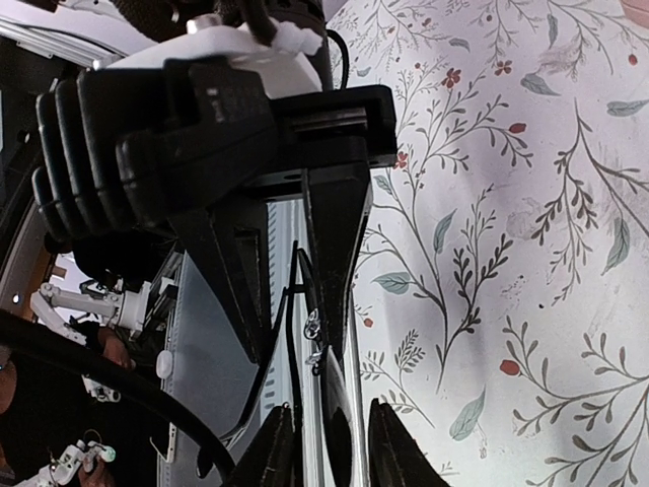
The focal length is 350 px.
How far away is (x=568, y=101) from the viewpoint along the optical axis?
150 millimetres

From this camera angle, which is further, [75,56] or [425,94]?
[75,56]

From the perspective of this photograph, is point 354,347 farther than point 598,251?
Yes

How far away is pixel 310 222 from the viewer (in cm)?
11.8

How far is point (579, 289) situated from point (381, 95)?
0.119m

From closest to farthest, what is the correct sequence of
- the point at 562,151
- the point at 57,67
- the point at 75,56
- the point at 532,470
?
the point at 532,470
the point at 562,151
the point at 75,56
the point at 57,67

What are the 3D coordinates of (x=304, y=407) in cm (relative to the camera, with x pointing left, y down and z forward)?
(1.7, 12.8, 24.6)

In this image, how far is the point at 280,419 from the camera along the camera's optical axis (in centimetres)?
8.2

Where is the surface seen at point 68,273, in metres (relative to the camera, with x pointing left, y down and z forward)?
(2.546, 0.314, 2.756)

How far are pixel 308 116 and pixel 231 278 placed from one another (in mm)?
67

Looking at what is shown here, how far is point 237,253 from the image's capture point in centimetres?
13.8

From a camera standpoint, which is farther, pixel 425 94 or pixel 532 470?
pixel 425 94

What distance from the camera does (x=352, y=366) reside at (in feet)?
0.736

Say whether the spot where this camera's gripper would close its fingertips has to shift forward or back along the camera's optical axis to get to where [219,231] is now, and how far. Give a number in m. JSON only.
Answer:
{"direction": "forward", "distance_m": 0.032}

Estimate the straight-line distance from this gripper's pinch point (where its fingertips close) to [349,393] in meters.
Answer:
0.135

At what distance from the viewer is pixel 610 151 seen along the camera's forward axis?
125mm

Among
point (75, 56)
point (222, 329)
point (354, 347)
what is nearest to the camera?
point (354, 347)

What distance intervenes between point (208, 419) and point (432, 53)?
47.0 centimetres

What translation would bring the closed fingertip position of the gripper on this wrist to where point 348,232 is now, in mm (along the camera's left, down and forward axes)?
(-6, -55, 25)

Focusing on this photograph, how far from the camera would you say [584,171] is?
0.136 metres

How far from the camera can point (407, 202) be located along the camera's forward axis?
234mm

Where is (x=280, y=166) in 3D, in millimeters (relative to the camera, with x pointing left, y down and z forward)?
(16, -25, 115)

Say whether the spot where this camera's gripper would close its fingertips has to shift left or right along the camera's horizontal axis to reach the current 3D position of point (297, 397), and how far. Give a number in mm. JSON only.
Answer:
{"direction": "left", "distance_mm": 24}

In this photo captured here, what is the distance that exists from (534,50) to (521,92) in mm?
36

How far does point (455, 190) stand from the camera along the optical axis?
0.202 metres

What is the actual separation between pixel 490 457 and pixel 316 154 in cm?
15.5

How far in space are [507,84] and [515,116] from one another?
2.9cm
